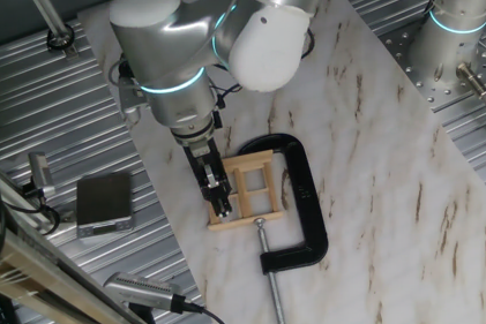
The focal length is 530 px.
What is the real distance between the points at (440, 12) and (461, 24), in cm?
4.8
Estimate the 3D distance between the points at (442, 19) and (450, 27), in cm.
2.3
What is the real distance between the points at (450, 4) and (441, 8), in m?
0.029
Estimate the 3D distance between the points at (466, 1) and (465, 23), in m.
0.059
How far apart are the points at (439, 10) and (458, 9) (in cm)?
4.7
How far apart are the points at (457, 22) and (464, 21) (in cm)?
1.4
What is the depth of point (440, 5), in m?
1.048
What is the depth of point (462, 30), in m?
1.071
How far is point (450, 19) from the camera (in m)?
1.053
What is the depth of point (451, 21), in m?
1.056
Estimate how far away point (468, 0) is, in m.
0.999
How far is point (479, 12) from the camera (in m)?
1.029
